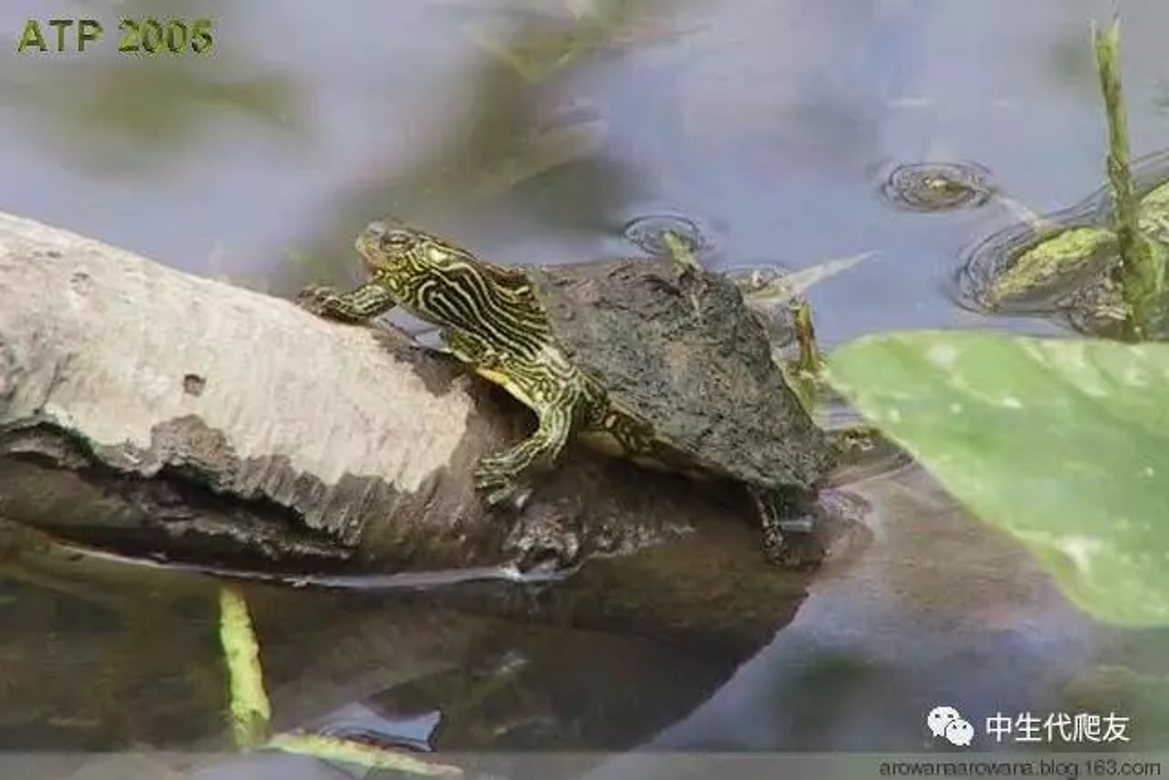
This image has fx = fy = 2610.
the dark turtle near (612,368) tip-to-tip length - 18.1cm
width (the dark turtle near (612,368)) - 9.7cm
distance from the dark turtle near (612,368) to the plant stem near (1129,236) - 18.4cm
